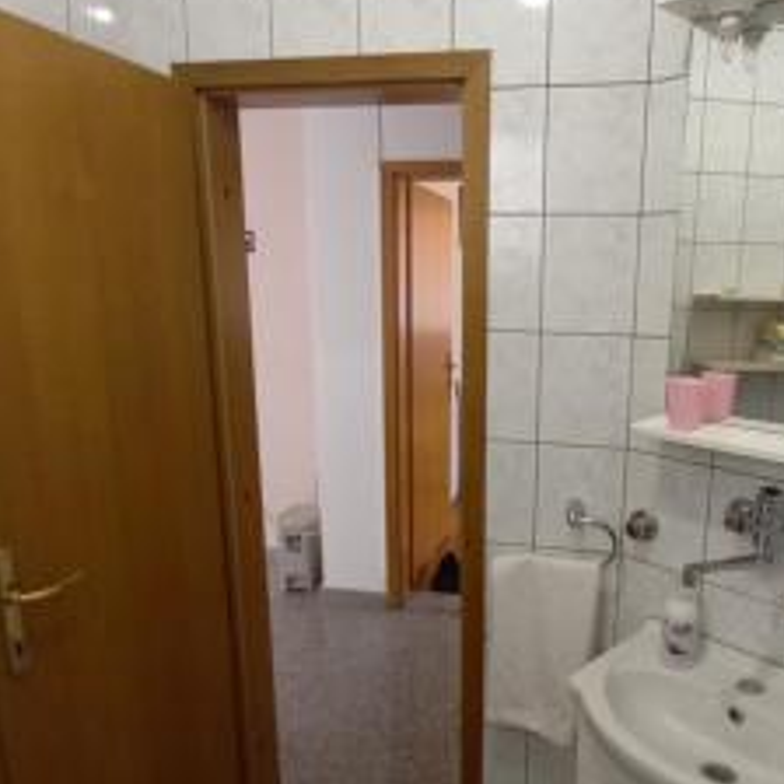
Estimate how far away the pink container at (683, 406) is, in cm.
133.6
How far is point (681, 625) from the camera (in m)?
1.40
